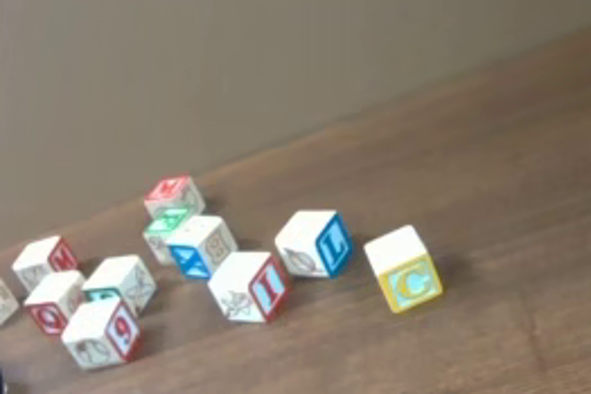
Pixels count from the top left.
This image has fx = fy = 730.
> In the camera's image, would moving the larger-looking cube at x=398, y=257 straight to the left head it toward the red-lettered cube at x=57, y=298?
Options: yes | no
yes
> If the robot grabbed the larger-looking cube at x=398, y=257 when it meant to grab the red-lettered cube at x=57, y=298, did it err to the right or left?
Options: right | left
right
